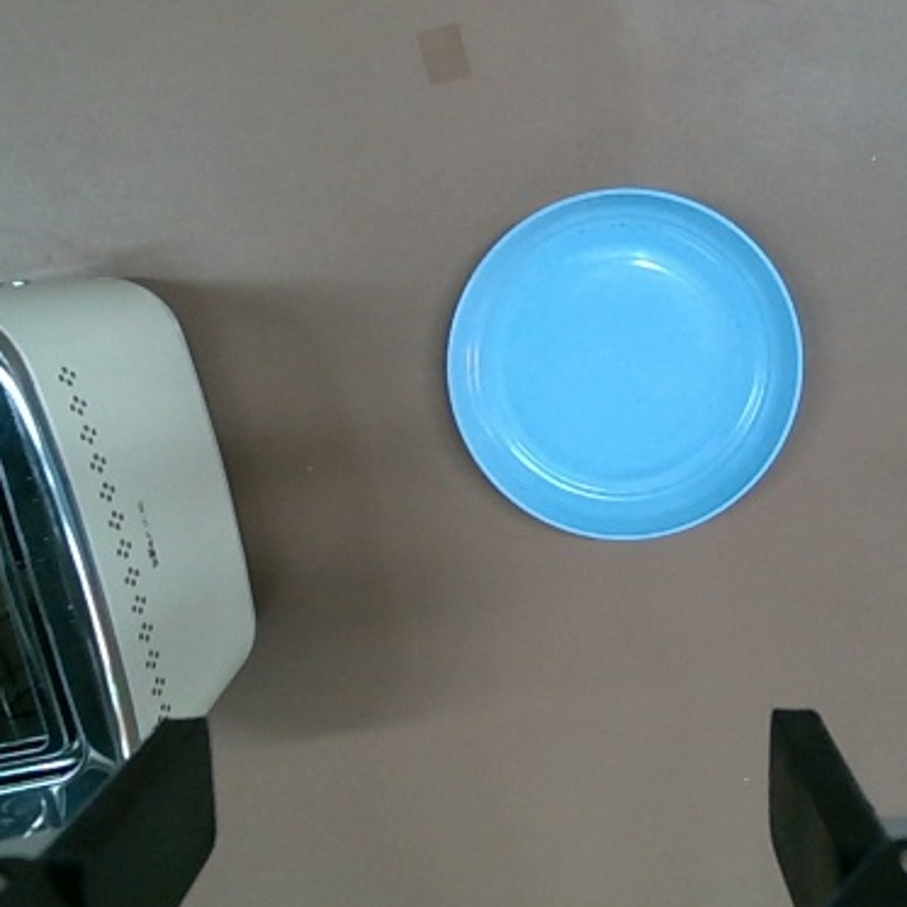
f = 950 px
A gripper heading camera-right to come level with the toaster halts here. Which error is this, stopped short or overshot?
=> Overshot.
Should the camera swing left or right to bring the toaster toward the centre of the view?
=> Left.
